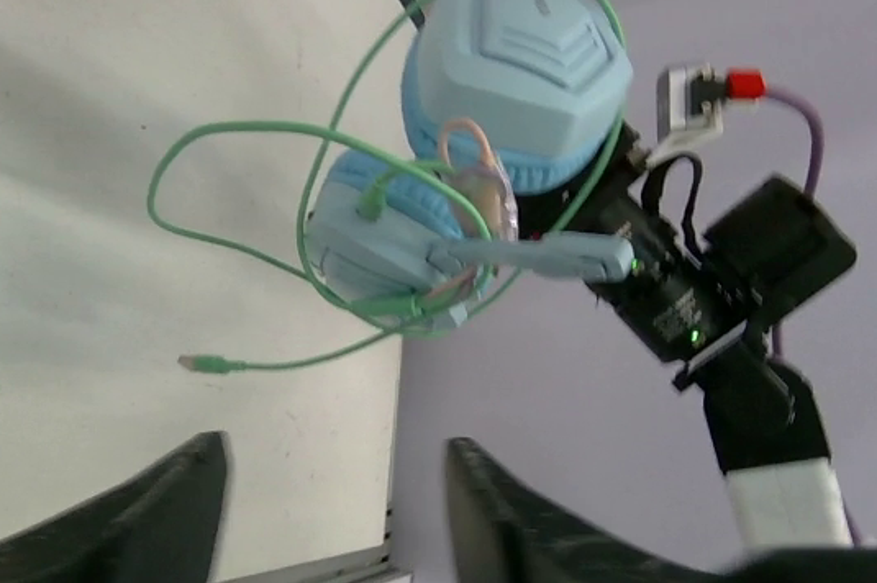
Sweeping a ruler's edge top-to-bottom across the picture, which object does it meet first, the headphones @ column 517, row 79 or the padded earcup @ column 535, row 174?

The headphones

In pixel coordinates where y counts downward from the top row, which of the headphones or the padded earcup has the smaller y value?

The headphones

